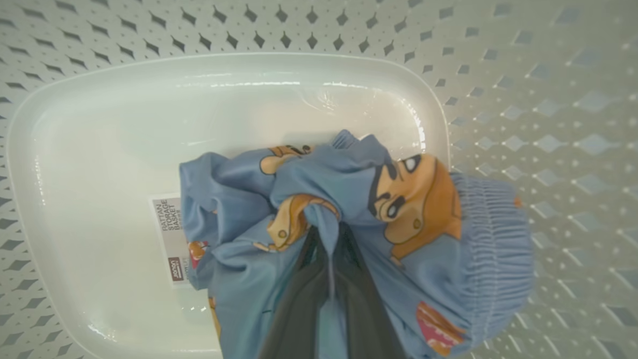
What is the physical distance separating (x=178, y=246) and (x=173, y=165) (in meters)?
0.047

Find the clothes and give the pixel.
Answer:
(411, 206)

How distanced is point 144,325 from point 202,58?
0.158 m

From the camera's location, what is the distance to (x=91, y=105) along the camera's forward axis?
0.126 m

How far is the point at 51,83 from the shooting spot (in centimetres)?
12.1

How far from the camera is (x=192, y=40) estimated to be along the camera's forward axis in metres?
0.126

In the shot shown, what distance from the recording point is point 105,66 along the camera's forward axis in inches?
4.93

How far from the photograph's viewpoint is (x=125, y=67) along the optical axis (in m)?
0.127

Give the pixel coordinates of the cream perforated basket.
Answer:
(90, 153)

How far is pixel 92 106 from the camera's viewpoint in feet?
0.415

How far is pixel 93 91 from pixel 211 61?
5.6 centimetres

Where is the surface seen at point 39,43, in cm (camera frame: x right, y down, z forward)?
(-11.8, -5.8, 11.0)

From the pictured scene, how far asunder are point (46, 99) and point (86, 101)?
0.017 metres

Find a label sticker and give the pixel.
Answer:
(170, 238)

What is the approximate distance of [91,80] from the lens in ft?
0.410

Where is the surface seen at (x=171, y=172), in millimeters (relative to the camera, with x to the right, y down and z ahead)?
(-77, -4, 139)

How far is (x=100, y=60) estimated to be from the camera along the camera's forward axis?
12.3cm
